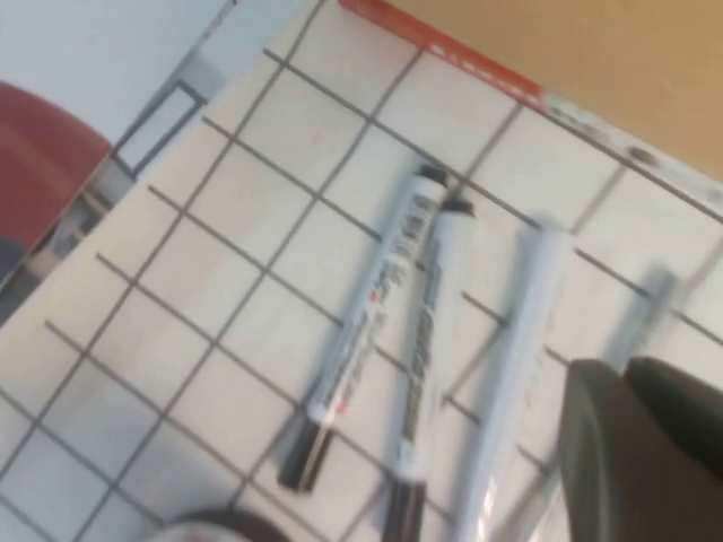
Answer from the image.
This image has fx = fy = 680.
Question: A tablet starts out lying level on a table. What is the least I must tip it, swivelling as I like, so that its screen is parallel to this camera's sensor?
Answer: 11 degrees

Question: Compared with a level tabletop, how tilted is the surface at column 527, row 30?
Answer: 1 degree

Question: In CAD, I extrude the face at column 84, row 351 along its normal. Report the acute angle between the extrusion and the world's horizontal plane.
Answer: 90 degrees

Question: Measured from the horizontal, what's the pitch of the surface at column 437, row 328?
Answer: 6 degrees

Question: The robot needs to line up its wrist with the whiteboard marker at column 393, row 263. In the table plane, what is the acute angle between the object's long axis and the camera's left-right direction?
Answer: 65 degrees

